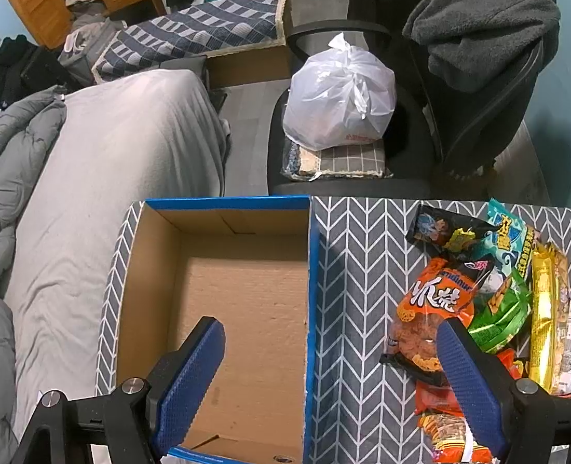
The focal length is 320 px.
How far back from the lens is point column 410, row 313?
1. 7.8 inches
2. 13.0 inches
2. 13.0 inches

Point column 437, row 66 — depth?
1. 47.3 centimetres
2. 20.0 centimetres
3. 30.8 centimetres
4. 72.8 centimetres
1. 47.3 centimetres

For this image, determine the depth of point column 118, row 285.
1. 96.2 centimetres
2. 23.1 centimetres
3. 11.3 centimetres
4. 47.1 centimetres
4. 47.1 centimetres

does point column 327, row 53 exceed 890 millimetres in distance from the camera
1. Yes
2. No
2. No

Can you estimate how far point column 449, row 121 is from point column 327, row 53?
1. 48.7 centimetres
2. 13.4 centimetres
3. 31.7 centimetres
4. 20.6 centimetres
3. 31.7 centimetres

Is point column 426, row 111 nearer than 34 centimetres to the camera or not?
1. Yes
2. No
2. No

